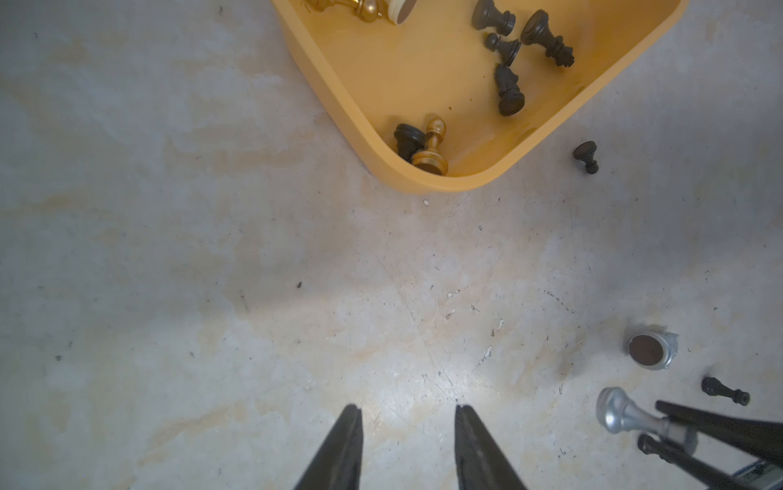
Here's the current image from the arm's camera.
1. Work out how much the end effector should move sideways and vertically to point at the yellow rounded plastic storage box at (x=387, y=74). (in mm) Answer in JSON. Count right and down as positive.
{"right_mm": -7, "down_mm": -106}
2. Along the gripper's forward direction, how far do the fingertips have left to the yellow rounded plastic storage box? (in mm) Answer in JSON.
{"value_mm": 149}
